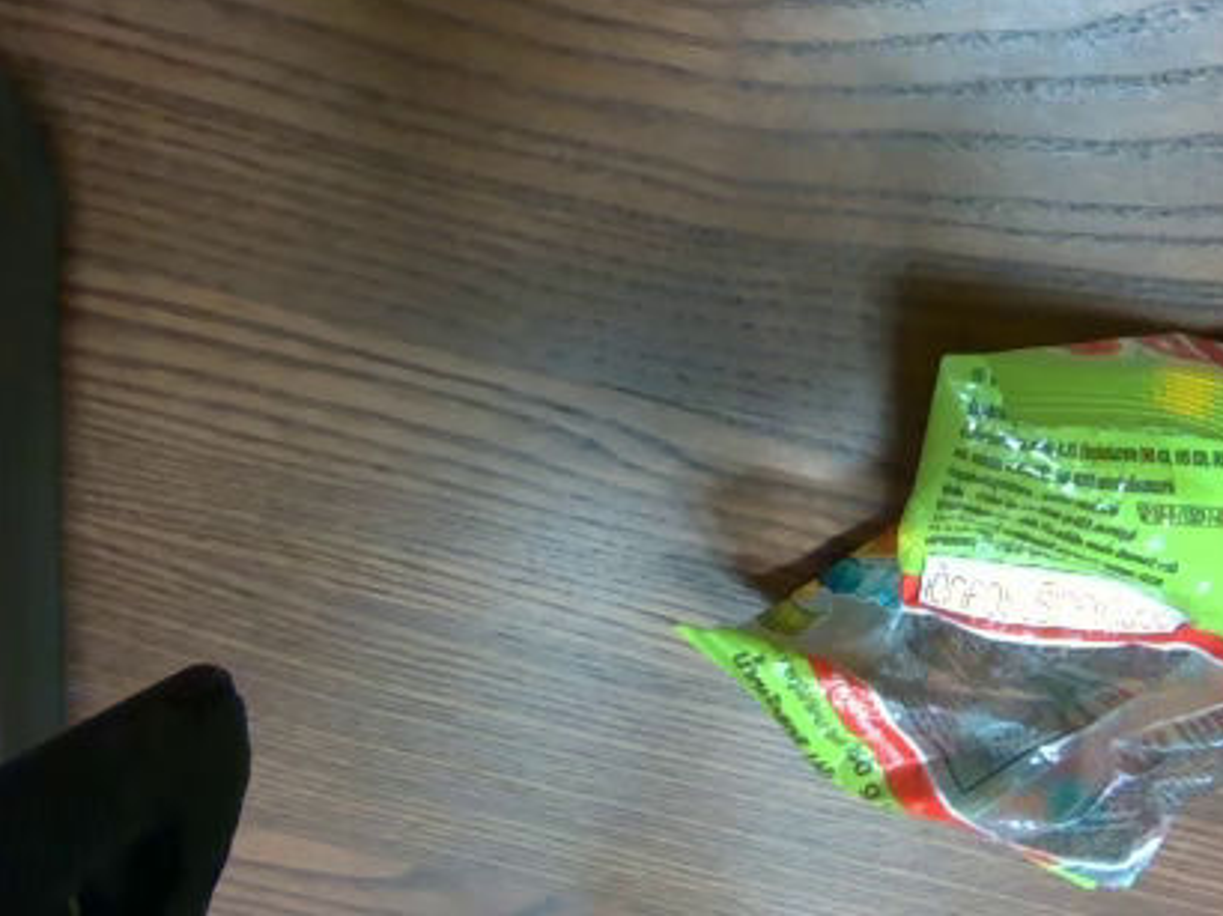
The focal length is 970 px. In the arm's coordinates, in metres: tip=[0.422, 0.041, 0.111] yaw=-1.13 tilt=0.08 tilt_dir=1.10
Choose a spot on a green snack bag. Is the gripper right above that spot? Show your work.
Green snack bag: pixel (1185, 532)
Going straight down, the gripper lands at: (767, 324)
Offset right in the picture ~ 0.072 m
Offset up in the picture ~ -0.016 m
Picture right, in the arm's axes = (cos(yaw), sin(yaw)) = (cos(-1.13), sin(-1.13)) = (0.427, -0.904)
Picture up, in the arm's axes = (-sin(yaw), cos(yaw)) = (0.904, 0.427)
Move = offset right * picture right + offset up * picture up = 0.072 * (0.427, -0.904) + (-0.016) * (0.904, 0.427) = (0.016, -0.072) m
Target = tip + move = (0.422, 0.041) + (0.016, -0.072) = (0.438, -0.031) m
Length of the move = sqrt(0.016**2 + (-0.072)**2) = 0.074 m
Lined up (within 0.02 m)? 0.074 >= 0.02, so no
